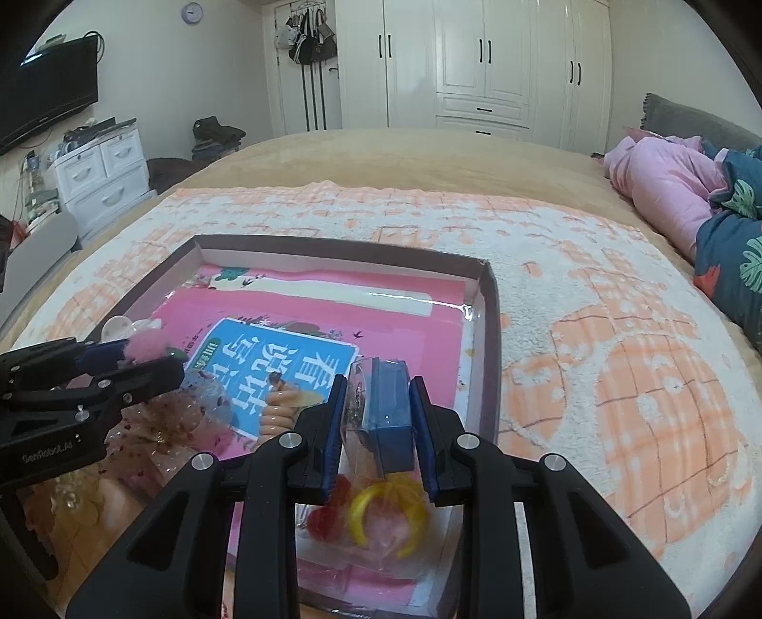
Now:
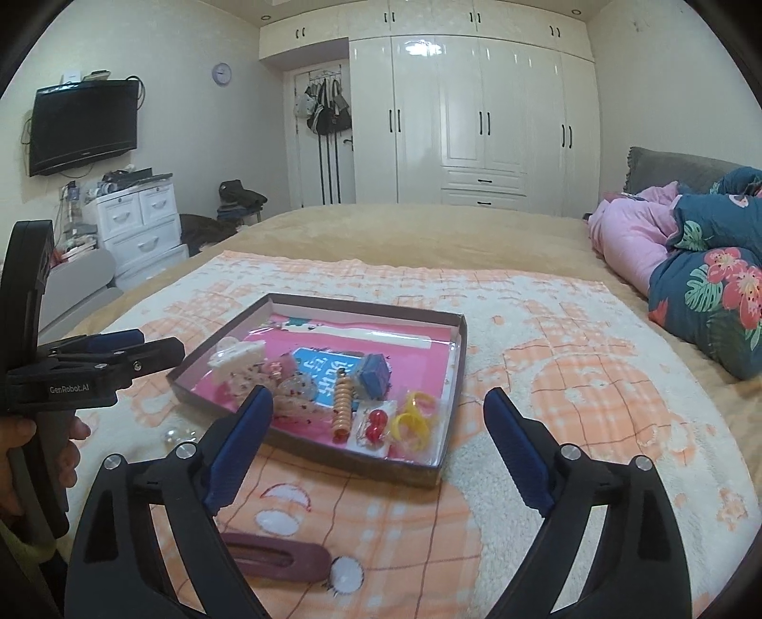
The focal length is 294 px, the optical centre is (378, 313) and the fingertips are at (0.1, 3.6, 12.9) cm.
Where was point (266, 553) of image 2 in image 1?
out of view
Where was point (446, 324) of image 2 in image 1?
[458, 275]
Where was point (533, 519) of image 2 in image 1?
out of view
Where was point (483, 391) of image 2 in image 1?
[525, 407]
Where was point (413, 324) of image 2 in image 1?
[402, 273]
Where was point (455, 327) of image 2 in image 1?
[472, 281]
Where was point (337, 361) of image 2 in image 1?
[273, 344]
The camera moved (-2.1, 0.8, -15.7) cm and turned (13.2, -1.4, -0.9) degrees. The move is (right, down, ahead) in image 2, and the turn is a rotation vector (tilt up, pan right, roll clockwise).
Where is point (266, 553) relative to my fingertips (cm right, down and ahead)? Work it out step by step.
Same point in image 1: out of view, so can't triangulate
Depth by eye ≈ 13.4 cm
Right of the camera ≈ -7.4 cm
Down from the camera ≈ 15.9 cm
From the fingertips = (right, down, depth) − fingertips = (-7.4, 15.9, 13.4) − (0.1, 3.6, 12.9) = (-7.5, 12.3, 0.5) cm
Between the fingers? no
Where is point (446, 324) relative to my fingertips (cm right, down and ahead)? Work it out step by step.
Same point in image 1: (458, 275)
Lens distortion: small
Without the rotation = (458, 275) rotated by (-13.2, 1.4, 0.9) degrees = (466, 344)
Shift in x = 466 − 446 = 20 px
Pixels from centre = 466 − 378 = 88 px
Depth = (focal length × move right − pixels from centre × move ahead) / shift = (294 × (-2.1) − 88 × (-15.7)) / 20 = (-617.4 − (-1381.6)) / 20 = 764.2 / 20 = 38.2 cm
Right of the camera ≈ 9.1 cm
Down from the camera ≈ 1.5 cm
From the fingertips = (right, down, depth) − fingertips = (9.1, 1.5, 38.2) − (0.1, 3.6, 12.9) = (9.0, -2.1, 25.3) cm
Between the fingers? no
